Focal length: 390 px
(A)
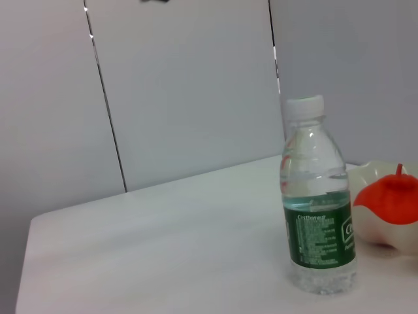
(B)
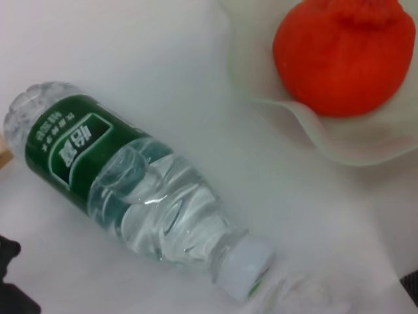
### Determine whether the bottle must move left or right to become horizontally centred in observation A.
left

